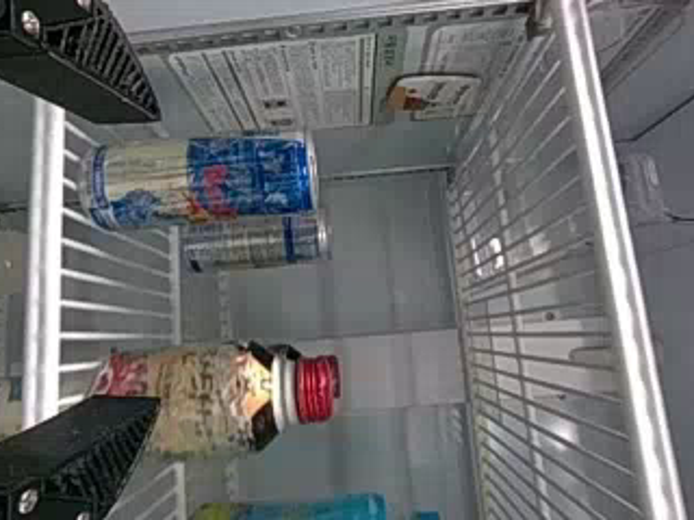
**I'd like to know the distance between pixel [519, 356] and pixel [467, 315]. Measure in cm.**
16.9cm

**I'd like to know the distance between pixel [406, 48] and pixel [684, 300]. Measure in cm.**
36.9cm

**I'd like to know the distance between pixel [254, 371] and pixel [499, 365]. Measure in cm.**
26.9cm

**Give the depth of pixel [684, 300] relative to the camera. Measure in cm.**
46.4cm

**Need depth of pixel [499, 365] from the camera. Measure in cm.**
44.3cm

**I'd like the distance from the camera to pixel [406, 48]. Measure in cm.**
32.3cm

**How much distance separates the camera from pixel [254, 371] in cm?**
25.9cm

